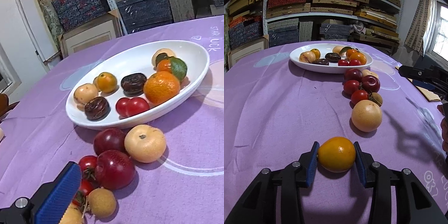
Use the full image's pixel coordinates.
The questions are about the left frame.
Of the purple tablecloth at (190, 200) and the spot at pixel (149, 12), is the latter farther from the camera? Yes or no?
Yes.
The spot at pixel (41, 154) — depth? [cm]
31.0 cm.
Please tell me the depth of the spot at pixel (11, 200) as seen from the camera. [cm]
25.1 cm.
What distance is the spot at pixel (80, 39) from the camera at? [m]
1.511 m.
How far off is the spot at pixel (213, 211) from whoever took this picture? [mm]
122 mm.
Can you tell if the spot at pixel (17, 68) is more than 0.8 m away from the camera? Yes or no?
Yes.
